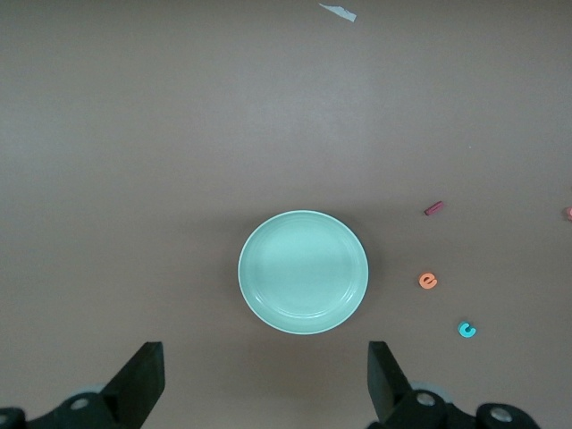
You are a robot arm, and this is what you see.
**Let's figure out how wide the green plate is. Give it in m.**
~0.196 m

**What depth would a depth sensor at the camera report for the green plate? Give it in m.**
~0.545 m

